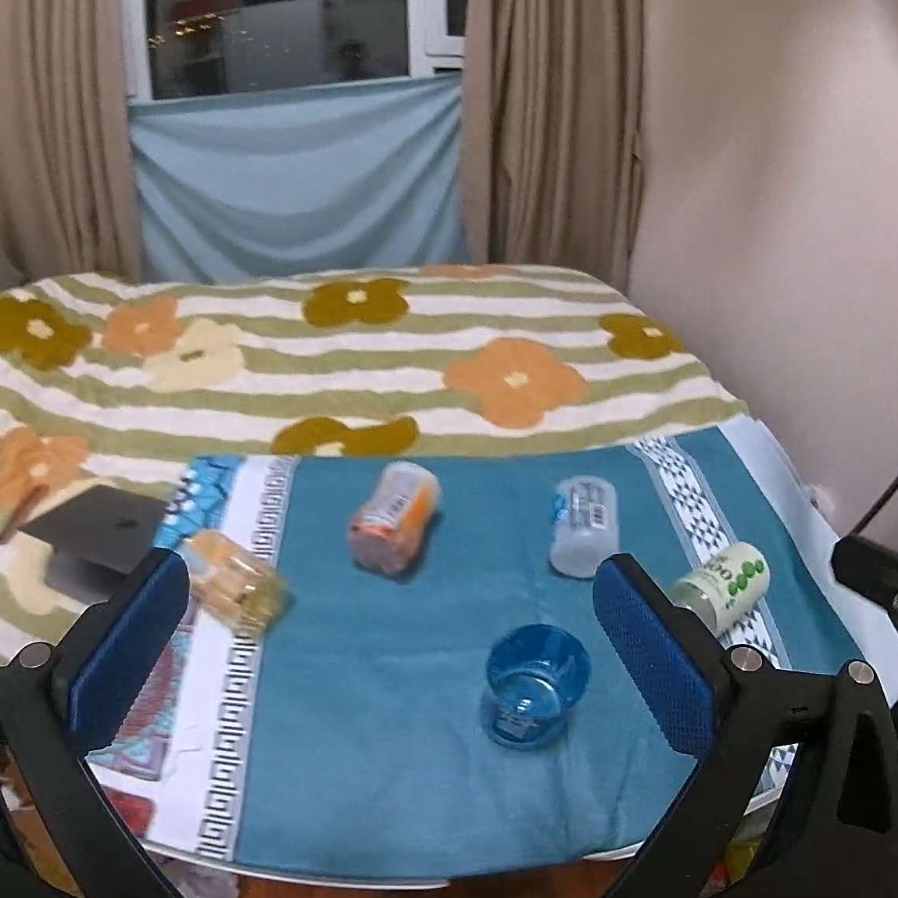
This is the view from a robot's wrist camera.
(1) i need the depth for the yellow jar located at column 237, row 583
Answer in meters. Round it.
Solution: Approx. 0.33 meters.
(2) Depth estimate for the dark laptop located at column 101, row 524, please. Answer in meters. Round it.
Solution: Approx. 0.59 meters.
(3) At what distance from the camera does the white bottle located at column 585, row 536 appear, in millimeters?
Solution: Approx. 357 millimeters.
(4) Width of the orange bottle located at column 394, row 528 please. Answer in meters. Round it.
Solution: Approx. 0.06 meters.
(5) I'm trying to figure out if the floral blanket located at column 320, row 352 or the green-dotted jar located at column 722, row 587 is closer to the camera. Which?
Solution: The green-dotted jar.
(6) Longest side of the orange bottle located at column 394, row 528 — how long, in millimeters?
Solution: Approx. 101 millimeters.
